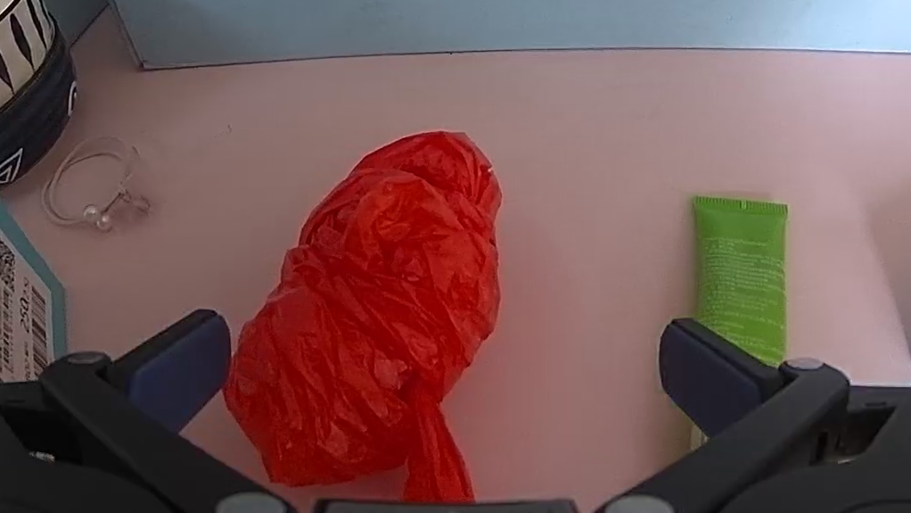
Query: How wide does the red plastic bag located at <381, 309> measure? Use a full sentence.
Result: The red plastic bag located at <381, 309> is approximately 60 millimeters in width.
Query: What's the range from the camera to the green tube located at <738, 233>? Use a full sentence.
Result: The scene depth at the green tube located at <738, 233> is 223 millimeters.
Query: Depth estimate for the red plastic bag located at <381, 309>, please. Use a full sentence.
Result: From the viewpoint of this photo, the red plastic bag located at <381, 309> is 161 millimeters away.
